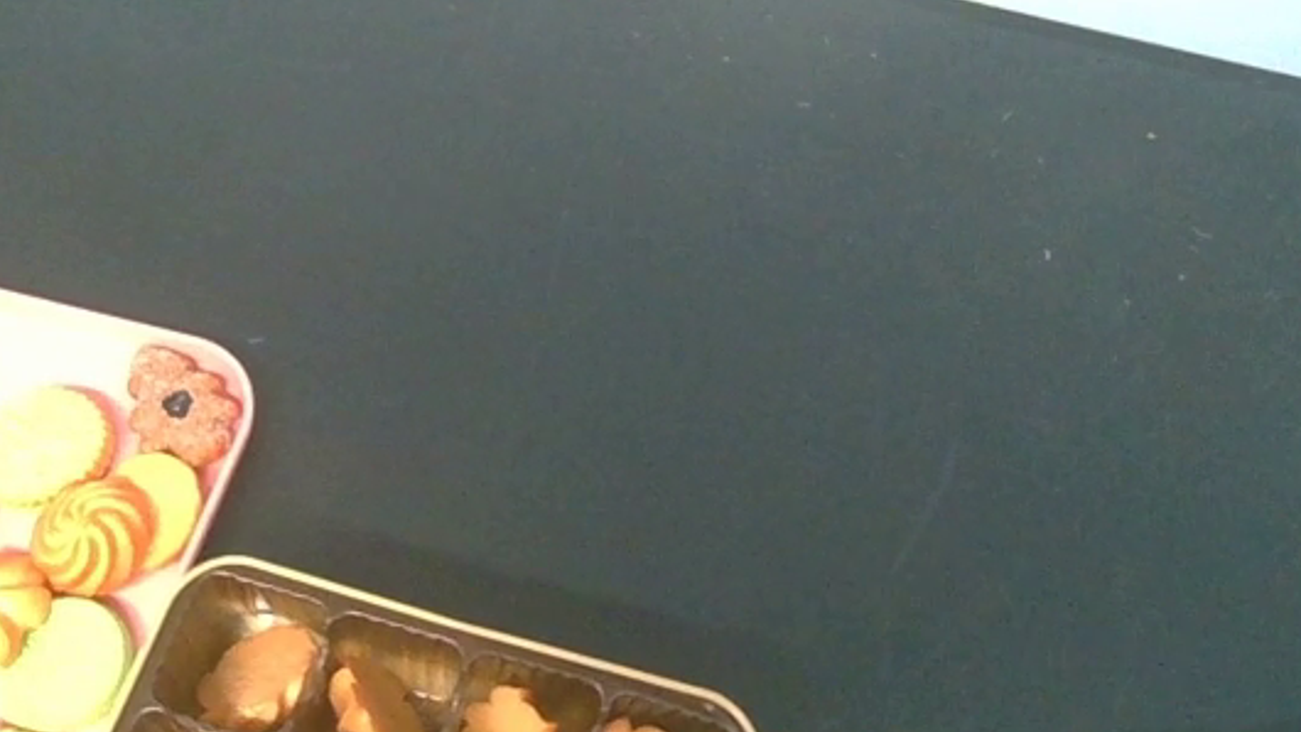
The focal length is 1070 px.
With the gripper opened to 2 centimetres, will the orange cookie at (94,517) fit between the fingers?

No

